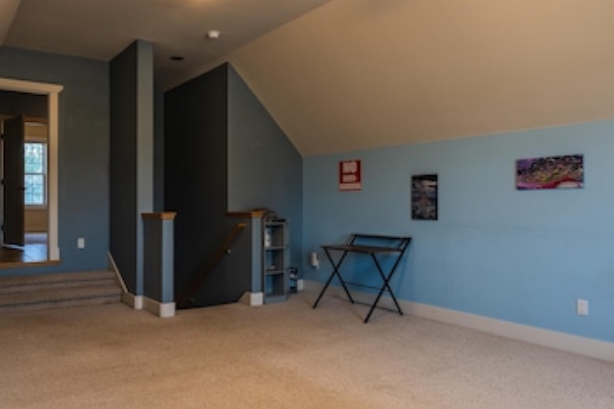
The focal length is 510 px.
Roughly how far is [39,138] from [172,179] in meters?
4.08

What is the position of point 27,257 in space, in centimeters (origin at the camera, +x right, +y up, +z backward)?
(-359, -68, -612)

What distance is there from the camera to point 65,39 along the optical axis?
16.0 feet

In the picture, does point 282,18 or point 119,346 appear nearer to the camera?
point 119,346

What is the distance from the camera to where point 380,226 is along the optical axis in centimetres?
549

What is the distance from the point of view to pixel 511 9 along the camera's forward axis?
3.57 metres

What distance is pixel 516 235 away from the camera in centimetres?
440

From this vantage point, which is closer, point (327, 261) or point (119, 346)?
point (119, 346)

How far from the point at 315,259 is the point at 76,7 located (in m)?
3.76

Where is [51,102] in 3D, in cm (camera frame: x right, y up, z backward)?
(-289, 115, -542)

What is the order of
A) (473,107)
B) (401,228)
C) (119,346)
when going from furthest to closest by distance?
(401,228), (473,107), (119,346)

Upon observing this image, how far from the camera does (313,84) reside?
5.28 metres

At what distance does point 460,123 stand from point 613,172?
1.23m

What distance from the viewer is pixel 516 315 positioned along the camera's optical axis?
436cm

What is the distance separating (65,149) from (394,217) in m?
3.71

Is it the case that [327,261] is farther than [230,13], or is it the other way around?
[327,261]

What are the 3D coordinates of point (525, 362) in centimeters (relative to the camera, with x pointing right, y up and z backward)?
(148, -109, -371)

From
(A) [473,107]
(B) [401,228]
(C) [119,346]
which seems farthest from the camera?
(B) [401,228]

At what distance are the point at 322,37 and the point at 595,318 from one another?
10.2 feet

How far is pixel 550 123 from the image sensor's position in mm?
4163

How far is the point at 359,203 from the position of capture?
570 cm

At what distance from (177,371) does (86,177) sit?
3.28m

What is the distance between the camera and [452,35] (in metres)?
3.96
